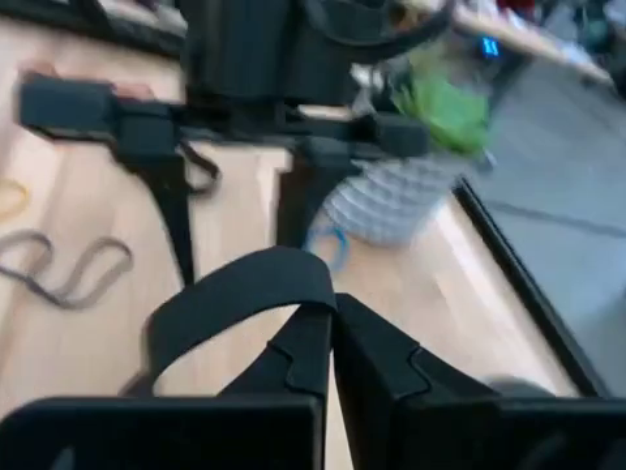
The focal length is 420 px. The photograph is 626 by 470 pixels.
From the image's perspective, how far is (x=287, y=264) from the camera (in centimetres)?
10.8

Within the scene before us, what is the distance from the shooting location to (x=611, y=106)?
542.2cm

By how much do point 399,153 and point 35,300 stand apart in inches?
10.13

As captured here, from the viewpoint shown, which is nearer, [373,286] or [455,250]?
[373,286]

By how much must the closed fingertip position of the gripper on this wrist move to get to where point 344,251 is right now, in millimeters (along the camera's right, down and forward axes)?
(28, -2, 330)

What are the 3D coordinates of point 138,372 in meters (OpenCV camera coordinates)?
(-0.114, 0.090, 0.268)

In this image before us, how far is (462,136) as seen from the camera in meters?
0.390

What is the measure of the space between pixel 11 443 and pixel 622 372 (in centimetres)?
239.8

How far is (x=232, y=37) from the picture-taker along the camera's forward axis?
6.03 inches

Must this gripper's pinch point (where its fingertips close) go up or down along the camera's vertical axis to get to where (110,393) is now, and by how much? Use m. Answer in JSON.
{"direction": "down", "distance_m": 0.081}

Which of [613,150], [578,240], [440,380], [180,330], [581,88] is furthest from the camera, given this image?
[581,88]

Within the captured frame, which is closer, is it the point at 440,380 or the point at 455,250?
the point at 440,380

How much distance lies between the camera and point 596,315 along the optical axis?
2.161m

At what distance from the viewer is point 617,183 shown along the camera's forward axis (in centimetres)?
367.5

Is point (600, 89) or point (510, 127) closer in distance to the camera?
point (510, 127)

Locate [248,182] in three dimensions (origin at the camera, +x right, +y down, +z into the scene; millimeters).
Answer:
(-71, -58, 460)

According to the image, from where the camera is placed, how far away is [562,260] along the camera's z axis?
242.7cm

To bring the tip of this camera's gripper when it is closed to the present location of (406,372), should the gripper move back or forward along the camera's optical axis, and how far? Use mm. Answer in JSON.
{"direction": "back", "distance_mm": 43}

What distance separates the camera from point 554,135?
3981mm

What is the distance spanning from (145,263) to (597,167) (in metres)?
4.318

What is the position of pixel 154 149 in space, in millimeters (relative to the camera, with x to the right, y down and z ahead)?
(-65, -35, 171)

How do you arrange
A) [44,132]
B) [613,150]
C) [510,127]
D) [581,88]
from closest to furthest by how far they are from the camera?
[44,132] → [510,127] → [613,150] → [581,88]

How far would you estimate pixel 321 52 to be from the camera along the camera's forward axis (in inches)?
5.90

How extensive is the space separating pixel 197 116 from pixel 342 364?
0.454ft

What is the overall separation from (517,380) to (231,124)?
0.325 m

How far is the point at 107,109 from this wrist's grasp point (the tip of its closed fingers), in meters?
0.119

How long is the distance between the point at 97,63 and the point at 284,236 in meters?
0.446
